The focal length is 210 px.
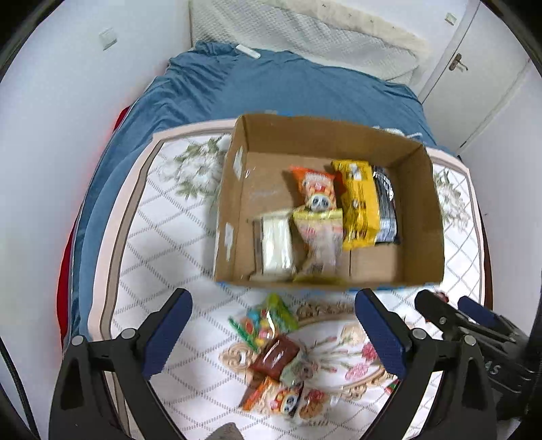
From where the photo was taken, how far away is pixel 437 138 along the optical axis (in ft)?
4.62

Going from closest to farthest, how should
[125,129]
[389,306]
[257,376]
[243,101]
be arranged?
1. [257,376]
2. [389,306]
3. [125,129]
4. [243,101]

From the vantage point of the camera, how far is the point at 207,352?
257 millimetres

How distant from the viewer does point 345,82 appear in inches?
34.73

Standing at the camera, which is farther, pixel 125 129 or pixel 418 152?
pixel 125 129

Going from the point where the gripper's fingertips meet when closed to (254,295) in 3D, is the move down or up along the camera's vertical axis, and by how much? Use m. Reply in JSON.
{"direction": "down", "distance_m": 0.071}

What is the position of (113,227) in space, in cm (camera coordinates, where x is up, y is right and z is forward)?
(0.4, -28.1, 28.8)

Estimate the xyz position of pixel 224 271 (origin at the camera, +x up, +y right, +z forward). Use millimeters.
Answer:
(-55, -65, 266)

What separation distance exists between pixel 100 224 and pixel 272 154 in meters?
0.36

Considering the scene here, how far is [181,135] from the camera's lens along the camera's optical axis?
1.244 feet

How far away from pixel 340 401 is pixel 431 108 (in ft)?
6.58

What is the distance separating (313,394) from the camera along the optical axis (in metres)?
0.27

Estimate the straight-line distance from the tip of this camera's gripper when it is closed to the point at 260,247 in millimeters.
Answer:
199

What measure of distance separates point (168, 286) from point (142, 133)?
2.066 feet

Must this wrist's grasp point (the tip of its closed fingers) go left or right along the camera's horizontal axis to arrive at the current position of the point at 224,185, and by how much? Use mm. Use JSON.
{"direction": "left", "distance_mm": 65}

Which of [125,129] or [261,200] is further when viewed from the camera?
[125,129]

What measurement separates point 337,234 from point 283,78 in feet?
2.96

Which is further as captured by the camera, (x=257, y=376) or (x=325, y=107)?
(x=325, y=107)

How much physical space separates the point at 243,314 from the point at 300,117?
31.5cm

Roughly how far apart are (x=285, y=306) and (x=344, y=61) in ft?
4.56

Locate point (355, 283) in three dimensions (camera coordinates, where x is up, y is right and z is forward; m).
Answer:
(-0.093, 0.142, 0.332)

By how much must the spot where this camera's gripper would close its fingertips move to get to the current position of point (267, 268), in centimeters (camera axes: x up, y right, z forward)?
(-2.3, -0.8, 17.3)

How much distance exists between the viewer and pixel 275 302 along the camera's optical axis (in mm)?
322

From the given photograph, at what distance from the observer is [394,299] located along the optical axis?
0.33 m

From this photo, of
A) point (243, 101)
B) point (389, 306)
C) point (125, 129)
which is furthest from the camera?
point (243, 101)

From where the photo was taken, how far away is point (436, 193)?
0.28 meters

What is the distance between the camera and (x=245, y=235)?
0.34 metres
